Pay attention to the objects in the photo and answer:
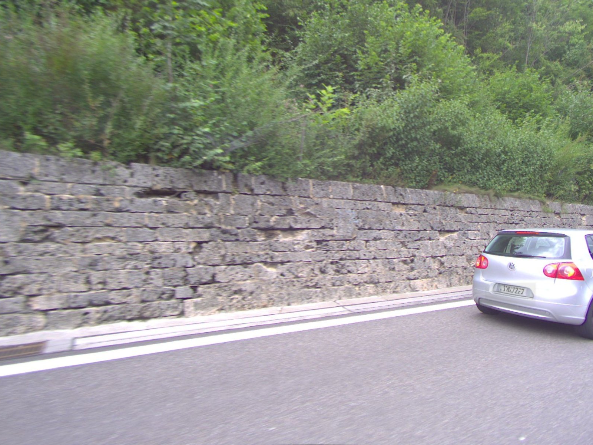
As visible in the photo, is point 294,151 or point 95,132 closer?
point 95,132

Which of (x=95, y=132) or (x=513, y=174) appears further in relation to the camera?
(x=513, y=174)

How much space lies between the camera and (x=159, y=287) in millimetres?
5424

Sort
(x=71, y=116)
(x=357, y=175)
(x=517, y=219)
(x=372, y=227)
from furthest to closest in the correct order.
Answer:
(x=517, y=219) → (x=357, y=175) → (x=372, y=227) → (x=71, y=116)

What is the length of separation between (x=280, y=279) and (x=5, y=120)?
452 centimetres

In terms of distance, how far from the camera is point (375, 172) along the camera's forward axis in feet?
27.5

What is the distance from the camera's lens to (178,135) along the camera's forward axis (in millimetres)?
6120

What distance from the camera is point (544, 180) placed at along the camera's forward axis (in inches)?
461

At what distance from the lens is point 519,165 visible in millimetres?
10782

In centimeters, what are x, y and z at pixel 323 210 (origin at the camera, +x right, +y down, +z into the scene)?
(53, -22, 708)

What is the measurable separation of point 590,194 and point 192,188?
49.5ft

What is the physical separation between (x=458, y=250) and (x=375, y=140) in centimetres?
348

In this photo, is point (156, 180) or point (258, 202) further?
point (258, 202)

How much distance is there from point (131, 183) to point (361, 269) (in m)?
4.31

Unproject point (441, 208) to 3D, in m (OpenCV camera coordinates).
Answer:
(3.55, -0.34, 8.73)

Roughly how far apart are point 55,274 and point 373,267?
5.29 metres

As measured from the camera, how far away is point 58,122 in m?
5.65

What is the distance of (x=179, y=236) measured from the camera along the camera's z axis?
18.9 feet

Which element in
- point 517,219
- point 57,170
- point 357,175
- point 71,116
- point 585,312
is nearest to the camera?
point 585,312

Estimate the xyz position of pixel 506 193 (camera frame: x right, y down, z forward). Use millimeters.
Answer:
(6136, -810, 10319)

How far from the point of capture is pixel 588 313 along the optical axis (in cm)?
455

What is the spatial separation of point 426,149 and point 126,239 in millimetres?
6729

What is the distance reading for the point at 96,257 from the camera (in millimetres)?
5212
